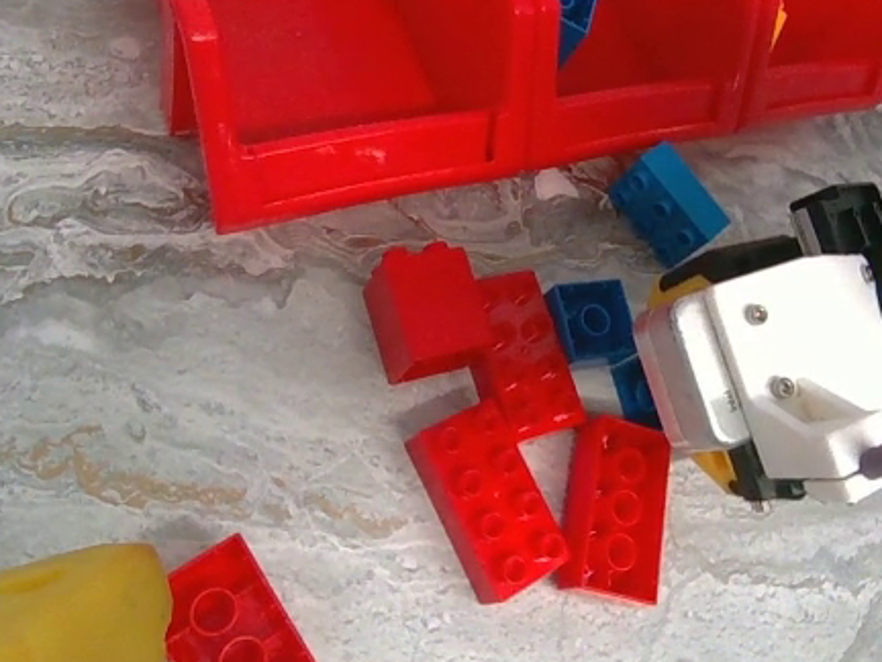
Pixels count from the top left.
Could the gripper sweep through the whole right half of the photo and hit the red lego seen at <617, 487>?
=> Yes.
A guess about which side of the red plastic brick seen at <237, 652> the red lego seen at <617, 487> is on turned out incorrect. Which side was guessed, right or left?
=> Left.
